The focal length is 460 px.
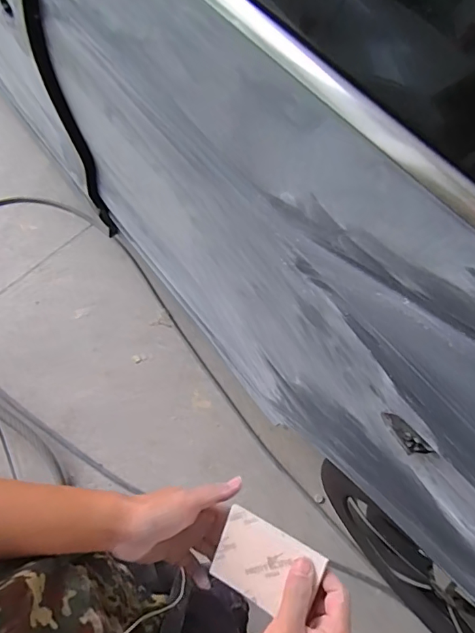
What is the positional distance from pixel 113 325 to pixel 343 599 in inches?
45.77

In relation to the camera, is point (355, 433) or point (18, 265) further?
point (18, 265)

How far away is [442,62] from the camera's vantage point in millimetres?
1447

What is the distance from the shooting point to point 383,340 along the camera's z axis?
0.439 meters

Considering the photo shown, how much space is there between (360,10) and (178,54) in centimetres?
132.3

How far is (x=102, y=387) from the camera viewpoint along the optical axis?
1376mm

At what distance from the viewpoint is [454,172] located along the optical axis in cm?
36.9

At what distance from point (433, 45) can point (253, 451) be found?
1354mm

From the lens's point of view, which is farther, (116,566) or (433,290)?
(116,566)

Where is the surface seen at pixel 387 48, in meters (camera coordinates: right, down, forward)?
(0.483, -0.862, 1.481)

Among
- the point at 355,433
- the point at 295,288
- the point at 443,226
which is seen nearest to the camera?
the point at 443,226

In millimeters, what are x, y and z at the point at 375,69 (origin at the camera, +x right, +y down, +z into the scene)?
(461, -823, 1532)

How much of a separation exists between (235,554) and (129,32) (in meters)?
0.589

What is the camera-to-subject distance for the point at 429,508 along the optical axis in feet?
1.676

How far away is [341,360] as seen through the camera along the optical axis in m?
0.501

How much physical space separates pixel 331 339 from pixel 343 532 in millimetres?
969

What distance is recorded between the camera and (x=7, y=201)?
151.1 cm

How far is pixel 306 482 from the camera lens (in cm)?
131.6

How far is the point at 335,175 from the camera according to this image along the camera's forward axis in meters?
0.421

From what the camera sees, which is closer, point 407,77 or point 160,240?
point 160,240

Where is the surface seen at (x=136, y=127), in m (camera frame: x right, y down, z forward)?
(-0.132, -0.247, 0.602)

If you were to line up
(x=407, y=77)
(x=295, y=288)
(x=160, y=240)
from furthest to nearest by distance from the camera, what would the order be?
(x=407, y=77) > (x=160, y=240) > (x=295, y=288)

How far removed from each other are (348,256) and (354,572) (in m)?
1.137
